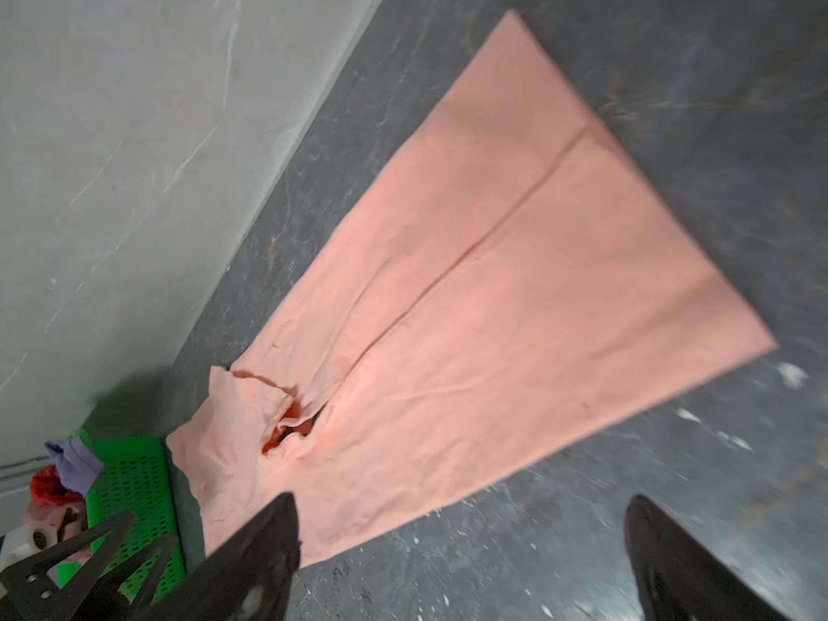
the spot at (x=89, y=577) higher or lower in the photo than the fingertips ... lower
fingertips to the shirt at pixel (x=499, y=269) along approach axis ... 16.6 cm
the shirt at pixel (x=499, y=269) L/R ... right
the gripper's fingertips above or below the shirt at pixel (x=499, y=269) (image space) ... below
